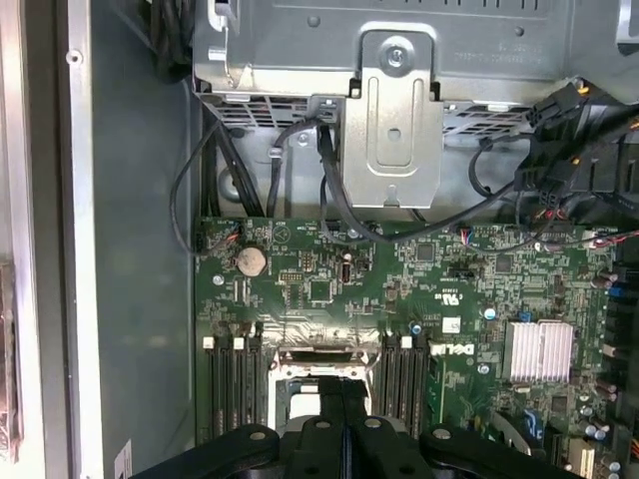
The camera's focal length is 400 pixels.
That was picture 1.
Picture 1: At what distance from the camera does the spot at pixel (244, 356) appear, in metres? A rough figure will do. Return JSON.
{"answer_m": 0.28}

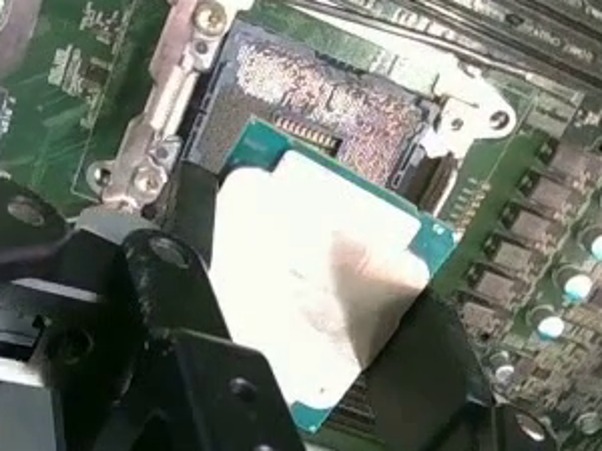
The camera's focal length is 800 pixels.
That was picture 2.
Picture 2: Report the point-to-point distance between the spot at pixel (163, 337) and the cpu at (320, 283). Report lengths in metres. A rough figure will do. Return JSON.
{"answer_m": 0.06}

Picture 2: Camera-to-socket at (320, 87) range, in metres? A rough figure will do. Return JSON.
{"answer_m": 0.22}

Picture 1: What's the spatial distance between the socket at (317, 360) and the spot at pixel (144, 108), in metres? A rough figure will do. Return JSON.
{"answer_m": 0.20}

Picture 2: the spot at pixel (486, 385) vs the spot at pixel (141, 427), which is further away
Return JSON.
{"answer": "spot at pixel (486, 385)"}

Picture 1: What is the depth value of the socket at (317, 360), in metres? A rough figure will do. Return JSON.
{"answer_m": 0.28}

